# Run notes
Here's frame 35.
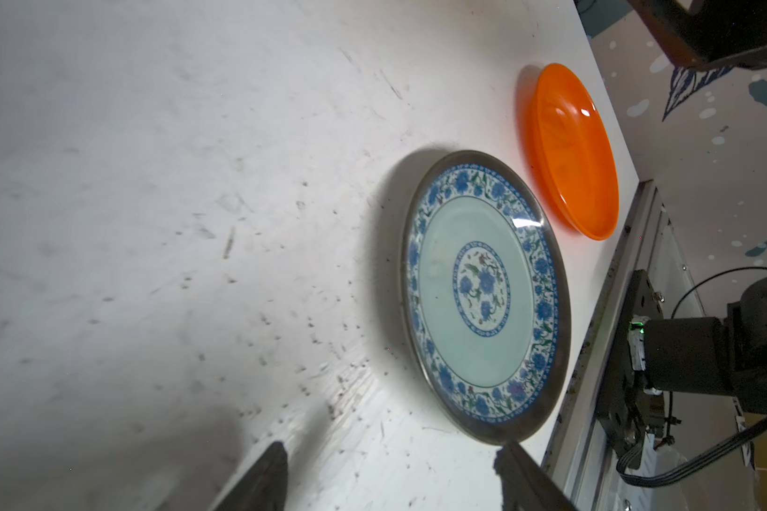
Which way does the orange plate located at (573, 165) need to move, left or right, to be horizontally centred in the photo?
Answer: left
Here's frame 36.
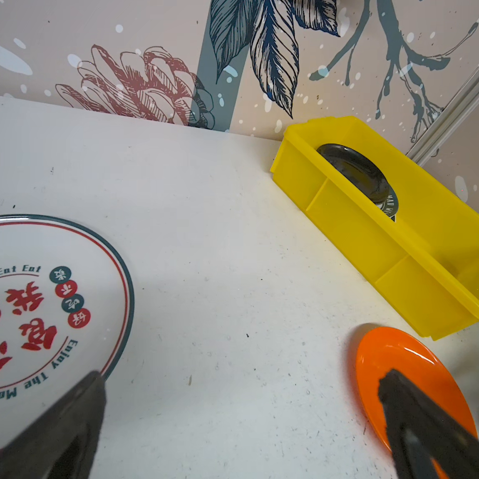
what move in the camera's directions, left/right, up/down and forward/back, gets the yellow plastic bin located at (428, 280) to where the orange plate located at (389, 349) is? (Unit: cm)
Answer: 5 left / 8 down / 0 back
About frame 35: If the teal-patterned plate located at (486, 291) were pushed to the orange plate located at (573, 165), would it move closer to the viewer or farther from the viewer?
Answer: farther
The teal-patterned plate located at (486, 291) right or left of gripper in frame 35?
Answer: right
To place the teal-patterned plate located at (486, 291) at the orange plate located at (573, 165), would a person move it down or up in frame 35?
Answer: up
